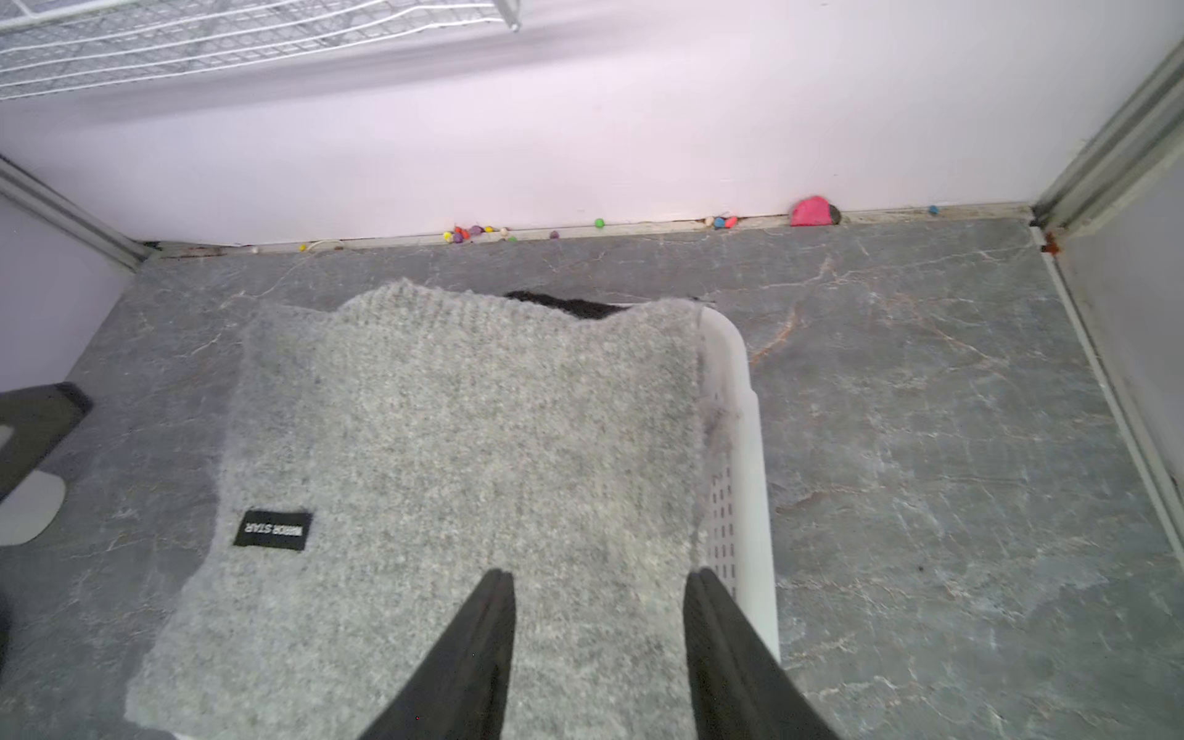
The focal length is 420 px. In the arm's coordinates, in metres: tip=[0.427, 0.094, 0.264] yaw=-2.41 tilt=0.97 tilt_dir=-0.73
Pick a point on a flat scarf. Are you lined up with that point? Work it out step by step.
Flat scarf: pixel (461, 415)
Going straight down, the gripper lands at: (630, 605)
Error right in the image ≈ -0.087 m
Error up in the image ≈ 0.084 m
Image right, in the arm's axes = (cos(yaw), sin(yaw)) = (cos(-2.41), sin(-2.41)) = (-0.744, -0.668)
Image up, in the arm's axes = (-sin(yaw), cos(yaw)) = (0.668, -0.744)
Move = error right * image right + error up * image up = -0.087 * (-0.744, -0.668) + 0.084 * (0.668, -0.744) = (0.121, -0.004) m
New position = tip + move = (0.427, 0.094) + (0.121, -0.004) = (0.548, 0.090) m
Length of the move = sqrt(0.121^2 + (-0.004)^2) = 0.121 m
Lined up (within 0.02 m)? 0.121 >= 0.02, so no
